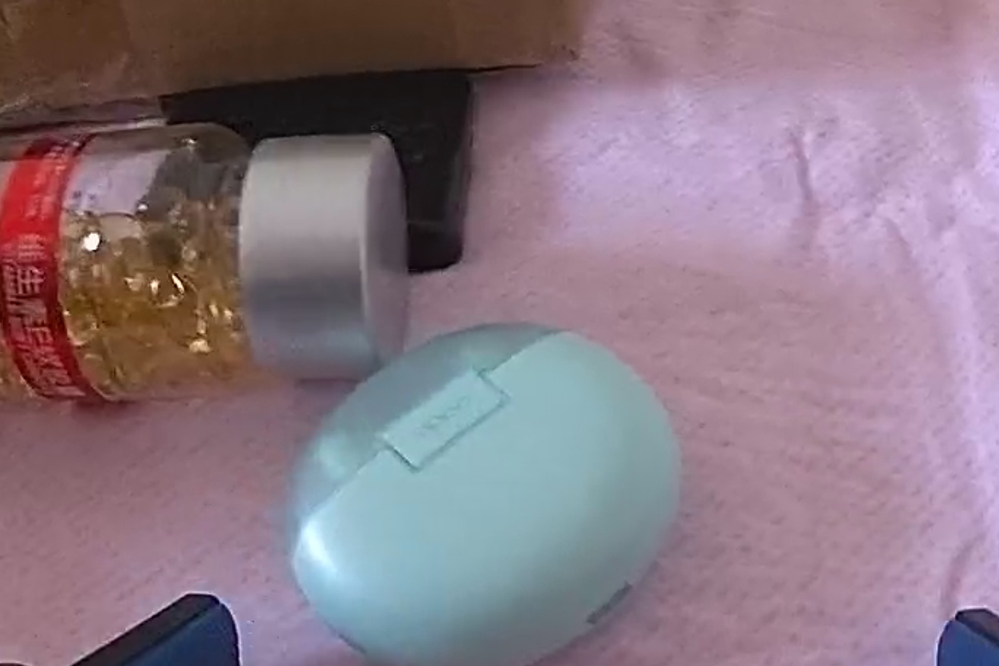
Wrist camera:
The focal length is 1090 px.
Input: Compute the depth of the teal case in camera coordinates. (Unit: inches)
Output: 5.6 inches
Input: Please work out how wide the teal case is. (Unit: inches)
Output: 2.1 inches
